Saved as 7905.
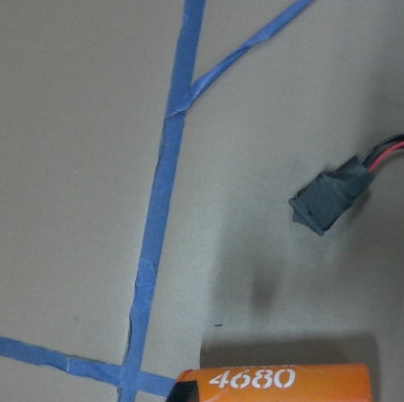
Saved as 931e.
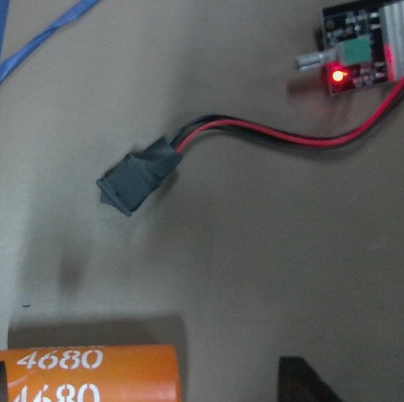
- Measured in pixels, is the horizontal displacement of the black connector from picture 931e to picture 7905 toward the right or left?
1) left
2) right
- 2)
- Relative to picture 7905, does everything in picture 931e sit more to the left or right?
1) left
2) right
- 1)
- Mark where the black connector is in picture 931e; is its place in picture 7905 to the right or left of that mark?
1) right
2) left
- 1)
